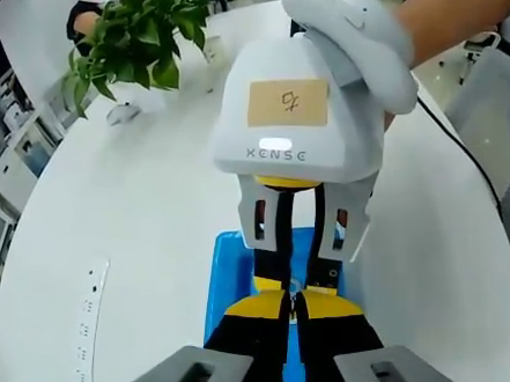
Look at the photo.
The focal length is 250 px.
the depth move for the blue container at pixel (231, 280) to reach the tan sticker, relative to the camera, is closer
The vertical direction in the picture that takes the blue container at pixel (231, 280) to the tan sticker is up.
